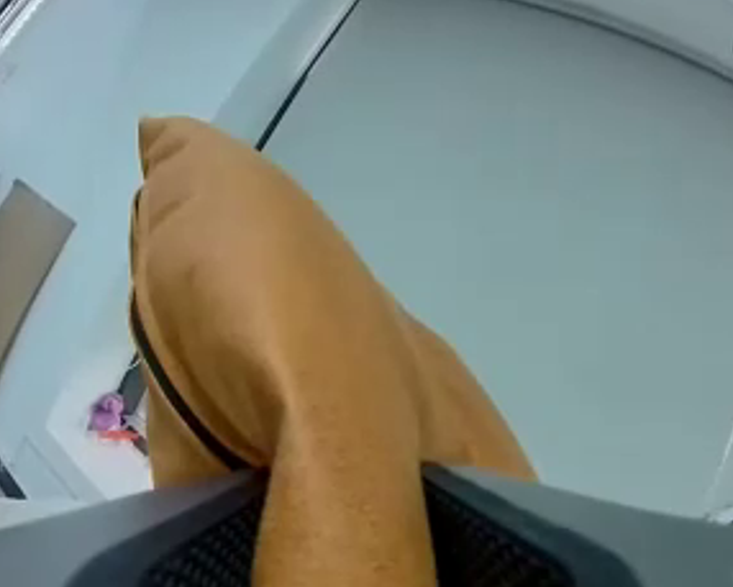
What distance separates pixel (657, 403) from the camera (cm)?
86.8cm
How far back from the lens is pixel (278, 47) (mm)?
1217mm
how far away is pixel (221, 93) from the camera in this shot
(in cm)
114.2cm
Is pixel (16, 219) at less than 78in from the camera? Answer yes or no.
yes
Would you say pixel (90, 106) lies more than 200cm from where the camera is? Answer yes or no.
no
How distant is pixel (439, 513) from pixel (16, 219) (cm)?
192.9cm
